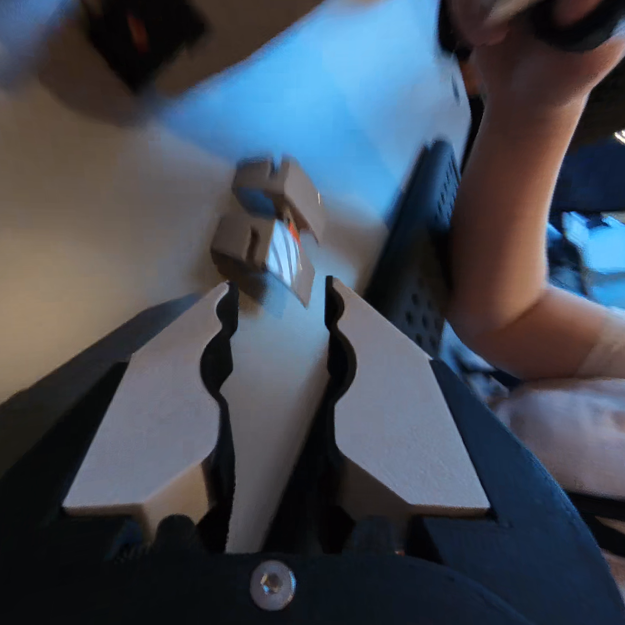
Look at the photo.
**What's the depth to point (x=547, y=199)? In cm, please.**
30.1 centimeters

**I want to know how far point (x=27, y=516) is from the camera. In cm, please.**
5.8 centimeters

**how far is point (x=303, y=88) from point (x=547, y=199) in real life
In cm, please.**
19.7 centimeters

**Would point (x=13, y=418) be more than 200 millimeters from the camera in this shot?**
nope

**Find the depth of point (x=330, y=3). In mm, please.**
304 millimeters

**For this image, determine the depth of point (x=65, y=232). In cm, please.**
11.9 centimeters

